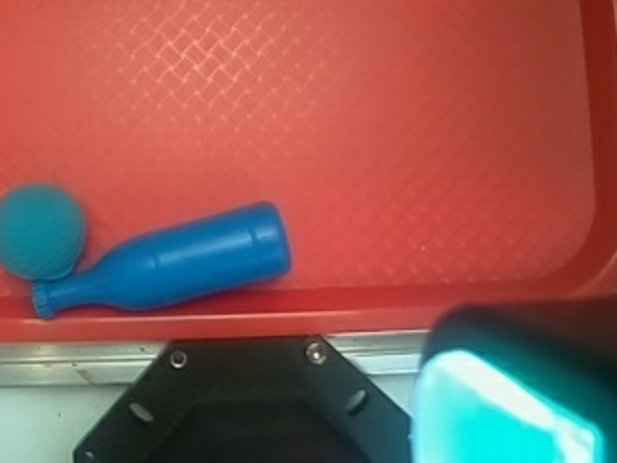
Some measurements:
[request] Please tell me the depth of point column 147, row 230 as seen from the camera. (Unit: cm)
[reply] Approximately 26.6 centimeters.
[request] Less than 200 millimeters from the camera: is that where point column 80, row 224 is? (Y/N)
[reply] N.
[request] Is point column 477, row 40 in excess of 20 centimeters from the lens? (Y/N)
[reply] Y.
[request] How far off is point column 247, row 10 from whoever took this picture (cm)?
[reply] Approximately 27.5 centimeters.
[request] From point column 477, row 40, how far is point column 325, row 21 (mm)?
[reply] Approximately 71 millimeters.
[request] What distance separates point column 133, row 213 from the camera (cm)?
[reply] Approximately 26.5 centimeters.
